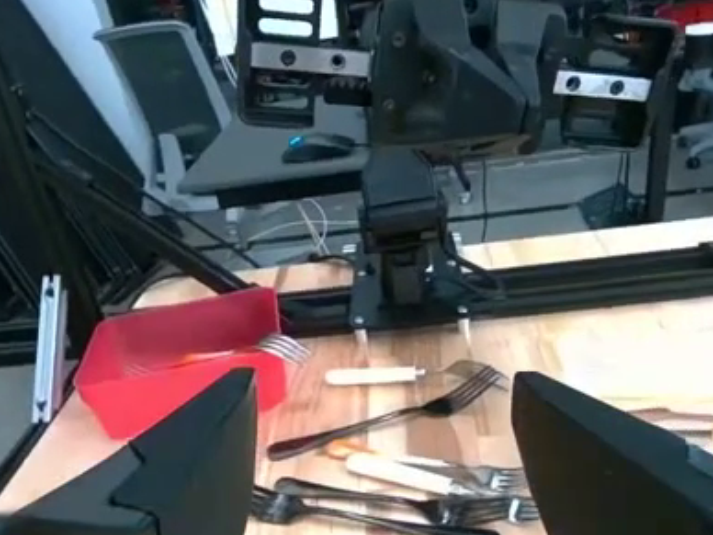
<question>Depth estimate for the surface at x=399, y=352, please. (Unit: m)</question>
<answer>About 0.595 m</answer>
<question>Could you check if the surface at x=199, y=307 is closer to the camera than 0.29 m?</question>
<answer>No</answer>
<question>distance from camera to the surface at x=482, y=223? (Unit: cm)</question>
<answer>About 293.4 cm</answer>
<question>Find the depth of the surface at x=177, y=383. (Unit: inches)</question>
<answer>About 20.2 in</answer>
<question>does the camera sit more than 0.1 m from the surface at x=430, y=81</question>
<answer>Yes</answer>
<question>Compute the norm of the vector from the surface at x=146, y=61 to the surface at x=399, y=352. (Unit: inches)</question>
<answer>About 71.1 in</answer>
